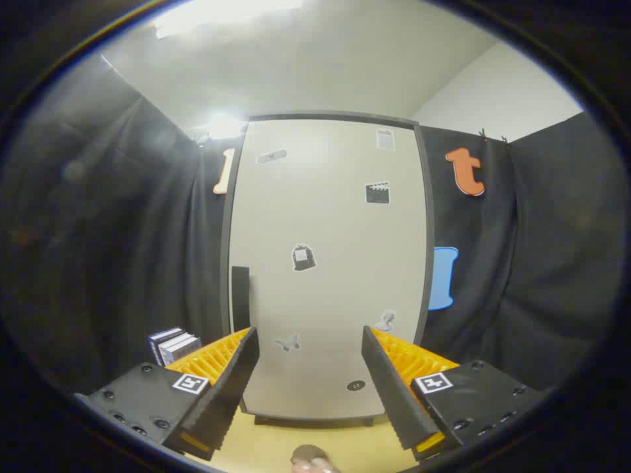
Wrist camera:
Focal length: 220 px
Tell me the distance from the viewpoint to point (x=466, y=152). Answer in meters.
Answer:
0.755 m
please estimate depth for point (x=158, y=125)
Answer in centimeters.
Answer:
65.4 cm
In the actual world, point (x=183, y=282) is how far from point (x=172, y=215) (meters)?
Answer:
0.376 m
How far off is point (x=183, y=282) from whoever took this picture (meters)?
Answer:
0.894 m
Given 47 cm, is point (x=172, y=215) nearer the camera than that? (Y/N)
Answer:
N
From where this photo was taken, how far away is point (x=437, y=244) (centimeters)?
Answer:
77.4 cm
